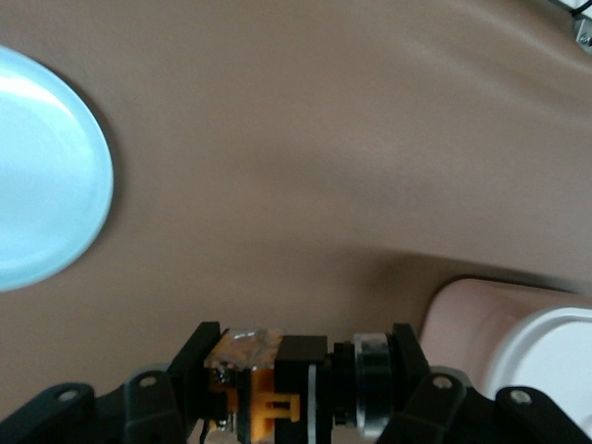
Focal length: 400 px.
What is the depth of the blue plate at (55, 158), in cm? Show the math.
Actual size: about 15.4 cm
Opposite edges: (56, 77), (56, 272)
Size in the image = 272 - 77 = 195 px
Distance = focal length * actual size / size in the image = 400 * 15.4 / 195 = 31.6 cm
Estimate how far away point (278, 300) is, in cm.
39.9
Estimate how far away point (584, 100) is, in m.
0.469
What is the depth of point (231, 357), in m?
0.131
